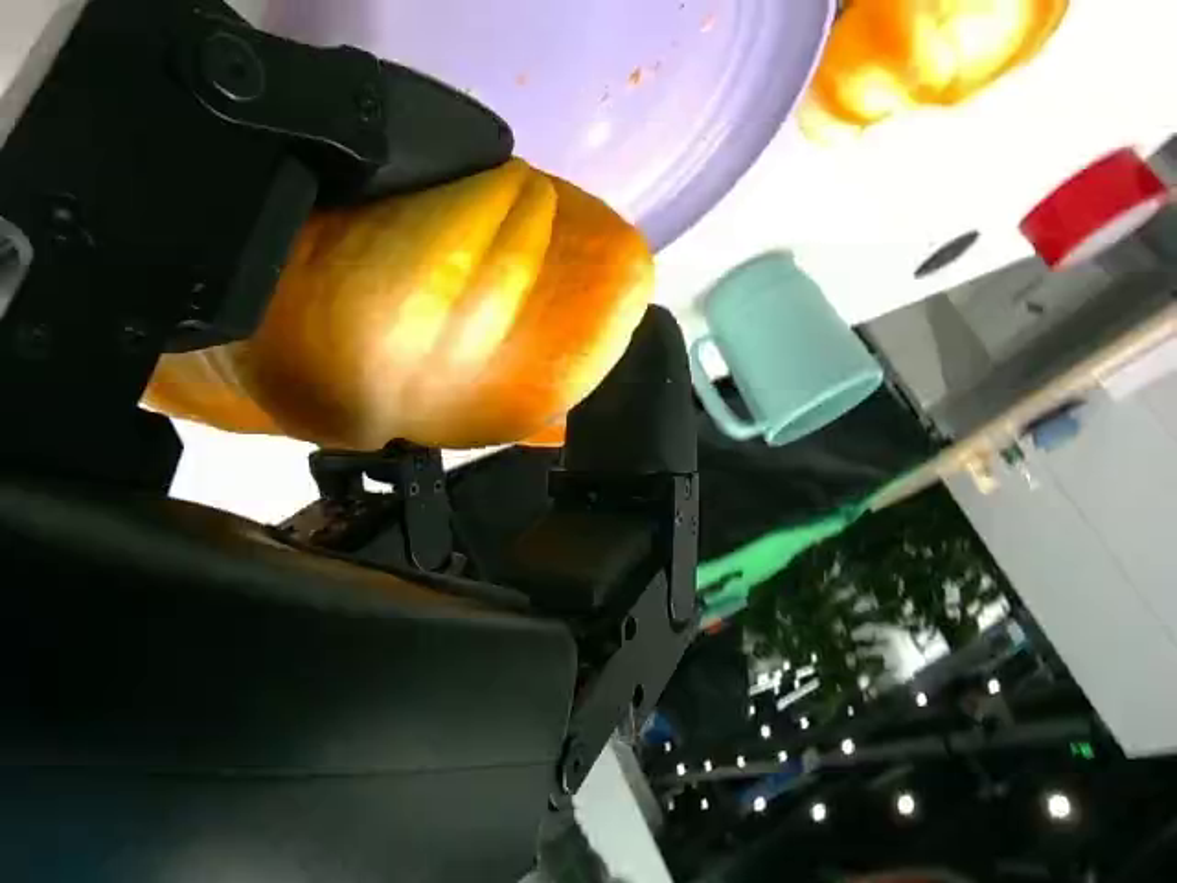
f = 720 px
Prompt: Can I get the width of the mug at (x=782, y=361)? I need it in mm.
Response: 91 mm

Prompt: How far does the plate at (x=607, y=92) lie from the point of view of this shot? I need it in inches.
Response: 9.6 in

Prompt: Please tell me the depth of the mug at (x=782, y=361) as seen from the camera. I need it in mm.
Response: 402 mm

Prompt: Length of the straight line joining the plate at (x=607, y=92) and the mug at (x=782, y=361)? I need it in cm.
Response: 20.2 cm

